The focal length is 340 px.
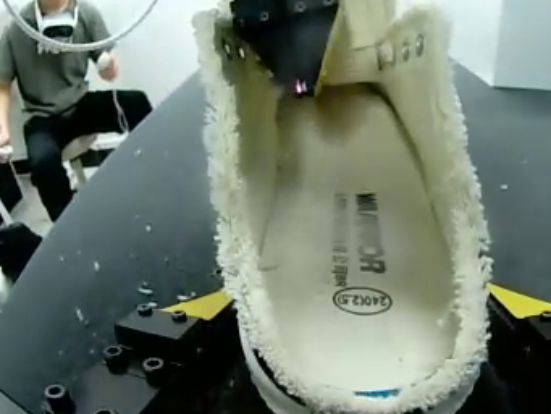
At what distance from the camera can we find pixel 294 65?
0.13m

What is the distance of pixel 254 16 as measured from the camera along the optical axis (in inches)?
4.86

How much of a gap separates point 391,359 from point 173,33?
5.747 ft

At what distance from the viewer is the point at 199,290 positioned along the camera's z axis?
14.4 cm

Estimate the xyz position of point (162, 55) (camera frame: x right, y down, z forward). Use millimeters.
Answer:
(-619, -732, 1565)

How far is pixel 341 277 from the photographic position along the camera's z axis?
112 mm

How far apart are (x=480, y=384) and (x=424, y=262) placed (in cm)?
4.9

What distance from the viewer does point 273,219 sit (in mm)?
140

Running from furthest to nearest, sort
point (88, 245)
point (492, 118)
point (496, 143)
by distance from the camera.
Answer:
point (492, 118), point (496, 143), point (88, 245)

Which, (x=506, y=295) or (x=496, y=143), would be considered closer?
(x=506, y=295)

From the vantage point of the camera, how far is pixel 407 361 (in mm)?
79

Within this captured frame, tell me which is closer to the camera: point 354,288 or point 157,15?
point 354,288

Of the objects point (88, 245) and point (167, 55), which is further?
point (167, 55)

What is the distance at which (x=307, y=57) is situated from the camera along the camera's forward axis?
0.413ft

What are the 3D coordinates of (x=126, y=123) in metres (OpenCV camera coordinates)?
(-0.629, -0.314, 1.287)

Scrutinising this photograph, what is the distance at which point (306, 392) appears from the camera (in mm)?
71

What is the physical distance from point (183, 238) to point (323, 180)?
0.256ft

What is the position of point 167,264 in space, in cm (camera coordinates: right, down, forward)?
(-5.3, 2.8, 15.9)

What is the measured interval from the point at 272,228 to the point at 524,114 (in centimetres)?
27.2

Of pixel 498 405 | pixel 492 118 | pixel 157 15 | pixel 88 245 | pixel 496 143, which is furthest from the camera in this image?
pixel 157 15

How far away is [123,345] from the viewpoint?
0.08m

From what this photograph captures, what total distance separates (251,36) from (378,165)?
0.08 m

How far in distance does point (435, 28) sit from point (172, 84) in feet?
5.78
